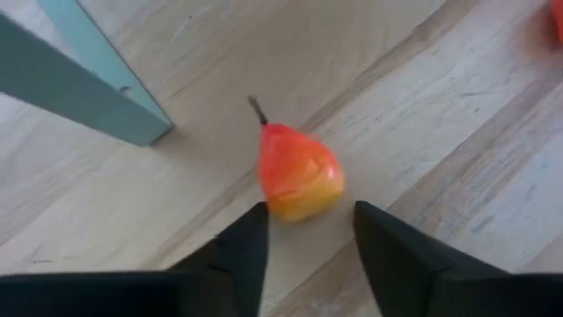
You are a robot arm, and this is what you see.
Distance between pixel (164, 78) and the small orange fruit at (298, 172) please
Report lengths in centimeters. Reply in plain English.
The small orange fruit at (298, 172) lies at a distance from pixel (164, 78) of about 8.2 cm.
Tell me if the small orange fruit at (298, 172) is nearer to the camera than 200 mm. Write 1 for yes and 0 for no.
1
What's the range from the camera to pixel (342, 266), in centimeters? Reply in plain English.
The distance between the lens and pixel (342, 266) is 11.3 cm.
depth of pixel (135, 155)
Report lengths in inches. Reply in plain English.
Seen from the camera, pixel (135, 155) lies at a depth of 5.1 in.
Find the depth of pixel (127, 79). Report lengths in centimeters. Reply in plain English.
The depth of pixel (127, 79) is 13.4 cm.
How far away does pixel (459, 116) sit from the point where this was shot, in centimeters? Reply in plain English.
From where the picture was taken, pixel (459, 116) is about 11.5 cm away.
